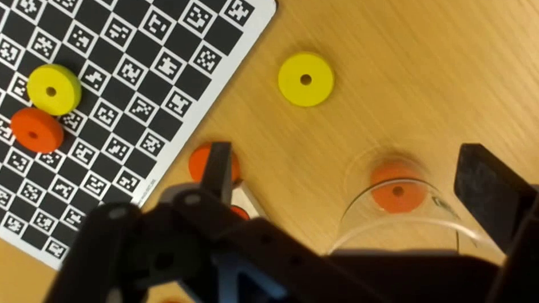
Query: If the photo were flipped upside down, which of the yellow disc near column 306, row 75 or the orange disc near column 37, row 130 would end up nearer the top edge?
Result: The orange disc
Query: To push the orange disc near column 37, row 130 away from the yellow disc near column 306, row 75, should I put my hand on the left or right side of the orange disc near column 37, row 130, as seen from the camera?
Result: Right
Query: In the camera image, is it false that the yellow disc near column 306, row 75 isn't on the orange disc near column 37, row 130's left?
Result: No
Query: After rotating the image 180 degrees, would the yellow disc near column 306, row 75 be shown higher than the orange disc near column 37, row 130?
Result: No
